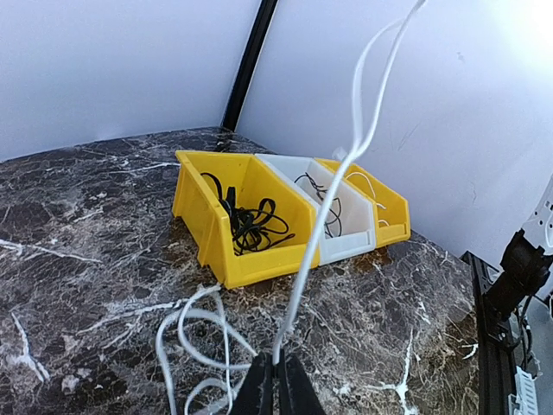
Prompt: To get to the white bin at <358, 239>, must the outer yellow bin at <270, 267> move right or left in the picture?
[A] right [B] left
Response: [A]

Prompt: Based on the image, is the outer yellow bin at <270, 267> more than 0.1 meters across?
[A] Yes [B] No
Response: [A]

